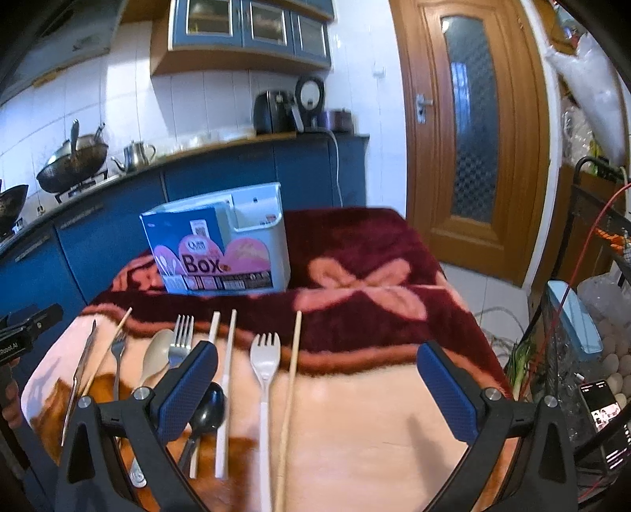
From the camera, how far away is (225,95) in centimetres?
105.2

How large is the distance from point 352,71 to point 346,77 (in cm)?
6.2

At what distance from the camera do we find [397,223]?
1.412ft

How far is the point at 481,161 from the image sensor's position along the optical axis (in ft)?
3.252

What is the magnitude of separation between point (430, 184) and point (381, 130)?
1.484 feet

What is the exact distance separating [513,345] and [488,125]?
1127mm

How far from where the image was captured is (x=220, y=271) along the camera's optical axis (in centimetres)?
27.1

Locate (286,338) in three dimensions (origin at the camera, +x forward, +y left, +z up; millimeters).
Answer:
(216, 27, -60)

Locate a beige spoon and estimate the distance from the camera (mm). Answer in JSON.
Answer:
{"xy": [156, 357], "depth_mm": 197}

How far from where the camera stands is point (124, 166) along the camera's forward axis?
75.0 cm

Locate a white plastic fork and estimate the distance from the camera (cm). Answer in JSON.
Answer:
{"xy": [265, 366], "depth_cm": 18.2}

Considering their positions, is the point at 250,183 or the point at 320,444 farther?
the point at 250,183

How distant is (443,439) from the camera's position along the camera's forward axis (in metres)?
0.114

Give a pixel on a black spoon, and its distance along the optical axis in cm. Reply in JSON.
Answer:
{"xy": [207, 412], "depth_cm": 13.3}

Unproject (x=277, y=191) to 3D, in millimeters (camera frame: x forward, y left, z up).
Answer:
(267, 45, 95)

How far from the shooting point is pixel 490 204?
1.070 meters

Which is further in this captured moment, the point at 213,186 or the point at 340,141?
the point at 340,141

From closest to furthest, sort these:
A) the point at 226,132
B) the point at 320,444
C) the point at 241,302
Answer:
the point at 320,444, the point at 241,302, the point at 226,132

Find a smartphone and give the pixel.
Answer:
(603, 410)

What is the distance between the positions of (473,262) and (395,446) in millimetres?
1487

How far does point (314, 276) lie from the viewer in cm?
33.1
